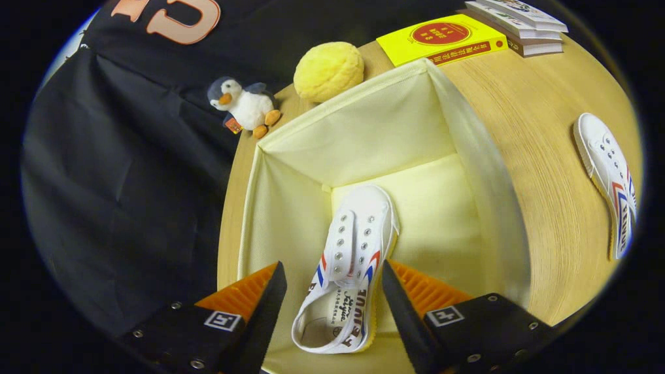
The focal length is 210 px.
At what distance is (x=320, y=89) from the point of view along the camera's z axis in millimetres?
393

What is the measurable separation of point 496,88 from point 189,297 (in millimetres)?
1293

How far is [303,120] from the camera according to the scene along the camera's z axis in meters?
0.195

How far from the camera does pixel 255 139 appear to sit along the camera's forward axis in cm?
61.6

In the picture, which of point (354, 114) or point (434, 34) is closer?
point (354, 114)

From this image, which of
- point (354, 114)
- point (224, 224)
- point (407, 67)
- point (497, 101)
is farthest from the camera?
point (224, 224)

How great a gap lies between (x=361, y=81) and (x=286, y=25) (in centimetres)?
40.8

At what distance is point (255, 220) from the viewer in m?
0.202

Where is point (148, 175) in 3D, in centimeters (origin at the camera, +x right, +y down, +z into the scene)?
(-80.9, -4.6, 68.8)

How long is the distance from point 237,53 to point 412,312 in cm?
90.8

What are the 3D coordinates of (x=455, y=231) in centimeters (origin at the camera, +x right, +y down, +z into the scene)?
(14.1, 6.0, 21.3)

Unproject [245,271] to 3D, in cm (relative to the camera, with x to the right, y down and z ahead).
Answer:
(-7.8, 8.8, 17.0)

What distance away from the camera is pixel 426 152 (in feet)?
0.781

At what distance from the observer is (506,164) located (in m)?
0.206

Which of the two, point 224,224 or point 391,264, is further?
point 224,224

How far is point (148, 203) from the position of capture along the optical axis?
26.32 inches

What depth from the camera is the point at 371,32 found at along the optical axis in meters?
0.502

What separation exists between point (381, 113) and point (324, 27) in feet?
1.968

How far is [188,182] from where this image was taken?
0.876m

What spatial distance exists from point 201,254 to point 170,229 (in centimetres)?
20.2

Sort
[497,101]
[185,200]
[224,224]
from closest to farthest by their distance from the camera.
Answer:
[497,101] → [224,224] → [185,200]

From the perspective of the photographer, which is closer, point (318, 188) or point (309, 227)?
point (309, 227)

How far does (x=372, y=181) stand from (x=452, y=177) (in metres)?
0.115
